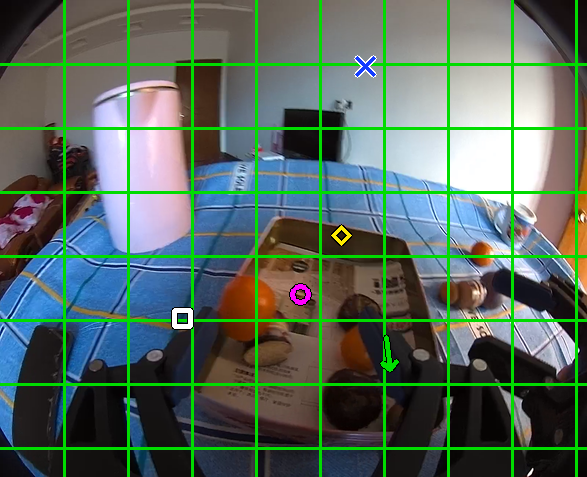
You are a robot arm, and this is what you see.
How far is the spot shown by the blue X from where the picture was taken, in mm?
1145
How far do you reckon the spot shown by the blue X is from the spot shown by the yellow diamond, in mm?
1688
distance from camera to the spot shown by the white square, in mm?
174
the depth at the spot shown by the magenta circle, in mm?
212
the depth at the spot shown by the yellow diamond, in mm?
241
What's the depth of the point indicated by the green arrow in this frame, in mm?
70
